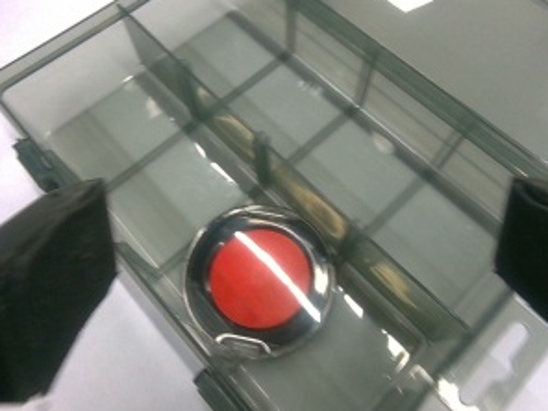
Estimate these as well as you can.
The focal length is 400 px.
| depth at the spot at pixel (x=317, y=237) | 0.166 m |
| lens-to-red disc at (x=260, y=278) distance | 0.160 m |
| the spot at pixel (x=150, y=249) camera distance | 0.175 m |
| lens-to-spot at pixel (x=447, y=247) distance | 0.172 m |
| camera range to the spot at pixel (x=52, y=121) | 0.202 m |
